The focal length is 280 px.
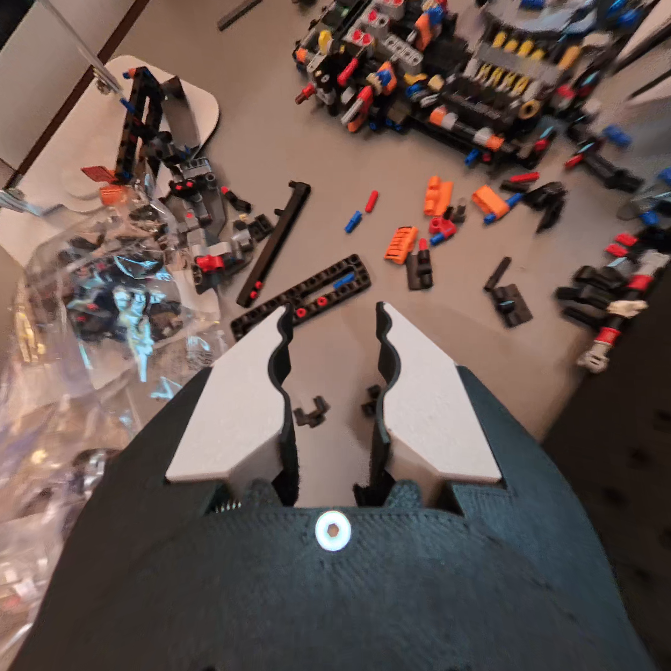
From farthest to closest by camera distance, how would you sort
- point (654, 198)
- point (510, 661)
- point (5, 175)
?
1. point (5, 175)
2. point (654, 198)
3. point (510, 661)

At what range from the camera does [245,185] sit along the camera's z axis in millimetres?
228

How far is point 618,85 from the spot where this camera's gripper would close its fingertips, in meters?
0.23

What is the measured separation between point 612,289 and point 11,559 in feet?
1.27

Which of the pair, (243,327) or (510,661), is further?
(243,327)

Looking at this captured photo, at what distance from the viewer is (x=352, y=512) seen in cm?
5.2

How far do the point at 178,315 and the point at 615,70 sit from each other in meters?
0.26

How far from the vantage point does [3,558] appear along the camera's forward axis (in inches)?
6.77

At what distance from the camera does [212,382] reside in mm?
86

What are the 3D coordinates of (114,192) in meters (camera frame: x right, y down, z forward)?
(-0.183, -0.119, 0.233)

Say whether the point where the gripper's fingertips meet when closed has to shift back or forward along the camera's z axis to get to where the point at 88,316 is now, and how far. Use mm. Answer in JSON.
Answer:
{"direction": "forward", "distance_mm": 25}

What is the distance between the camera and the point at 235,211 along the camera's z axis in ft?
0.74

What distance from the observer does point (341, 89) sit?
20.8 centimetres

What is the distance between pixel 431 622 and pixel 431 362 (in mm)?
65

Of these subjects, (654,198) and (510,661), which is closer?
(510,661)

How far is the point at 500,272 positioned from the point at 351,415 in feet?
0.42

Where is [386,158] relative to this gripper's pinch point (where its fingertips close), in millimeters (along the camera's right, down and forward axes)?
(37, -112, 52)

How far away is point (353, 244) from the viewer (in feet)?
0.65

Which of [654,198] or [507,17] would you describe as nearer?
[654,198]

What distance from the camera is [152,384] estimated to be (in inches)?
6.61

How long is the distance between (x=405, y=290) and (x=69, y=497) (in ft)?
0.80

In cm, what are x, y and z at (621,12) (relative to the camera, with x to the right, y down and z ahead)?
(17.2, -19.4, 16.9)

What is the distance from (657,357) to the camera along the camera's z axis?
0.437 feet

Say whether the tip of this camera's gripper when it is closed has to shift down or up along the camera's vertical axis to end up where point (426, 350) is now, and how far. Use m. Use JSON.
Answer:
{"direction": "down", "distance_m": 0.021}

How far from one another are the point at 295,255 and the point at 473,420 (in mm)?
170

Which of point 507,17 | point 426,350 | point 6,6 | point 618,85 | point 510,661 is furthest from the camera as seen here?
point 6,6

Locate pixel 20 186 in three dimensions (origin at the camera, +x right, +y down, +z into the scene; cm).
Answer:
(-31.7, -15.1, 28.4)
